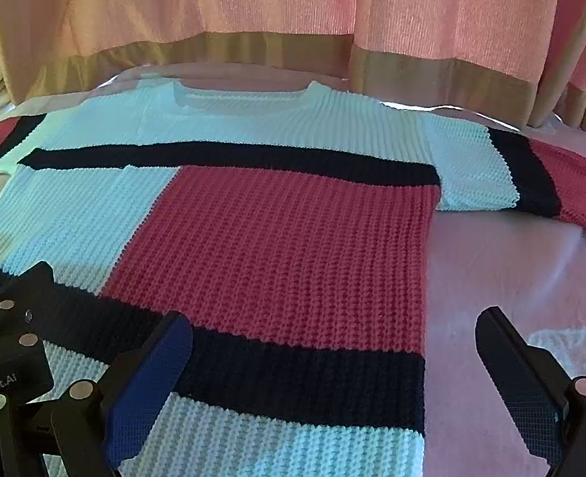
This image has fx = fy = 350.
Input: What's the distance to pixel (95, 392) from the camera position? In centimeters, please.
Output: About 6.9 cm.
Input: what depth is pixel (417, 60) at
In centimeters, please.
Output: About 38.8 cm.
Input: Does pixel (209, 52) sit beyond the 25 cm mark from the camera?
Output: Yes.
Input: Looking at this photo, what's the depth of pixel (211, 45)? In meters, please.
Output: About 0.484 m.
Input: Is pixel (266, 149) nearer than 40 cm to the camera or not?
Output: Yes.
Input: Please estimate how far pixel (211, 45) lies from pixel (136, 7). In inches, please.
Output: About 5.5 in.
